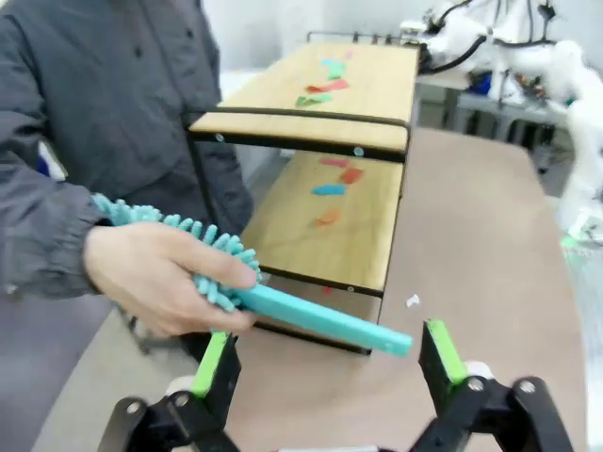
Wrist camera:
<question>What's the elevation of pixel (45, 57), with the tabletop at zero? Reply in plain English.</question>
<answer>Relative to the tabletop, the height of pixel (45, 57) is 443 mm.</answer>
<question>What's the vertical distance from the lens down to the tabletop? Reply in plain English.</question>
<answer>The camera is 473 mm above the tabletop.</answer>
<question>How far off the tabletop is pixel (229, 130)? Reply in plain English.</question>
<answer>Measured up from the tabletop, pixel (229, 130) is at 341 mm.</answer>
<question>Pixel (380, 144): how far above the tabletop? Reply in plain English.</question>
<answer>Pixel (380, 144) is 343 mm above the tabletop.</answer>
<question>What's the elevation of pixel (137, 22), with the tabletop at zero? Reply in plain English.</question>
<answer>Relative to the tabletop, the height of pixel (137, 22) is 441 mm.</answer>
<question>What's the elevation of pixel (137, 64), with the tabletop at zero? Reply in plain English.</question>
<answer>Pixel (137, 64) is 376 mm above the tabletop.</answer>
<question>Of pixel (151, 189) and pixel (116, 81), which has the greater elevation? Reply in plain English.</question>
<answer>The one that's higher is pixel (116, 81).</answer>
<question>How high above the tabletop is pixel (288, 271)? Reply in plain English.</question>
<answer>Pixel (288, 271) is 162 mm above the tabletop.</answer>
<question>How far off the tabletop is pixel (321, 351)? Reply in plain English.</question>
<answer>Pixel (321, 351) is 0 mm above the tabletop.</answer>
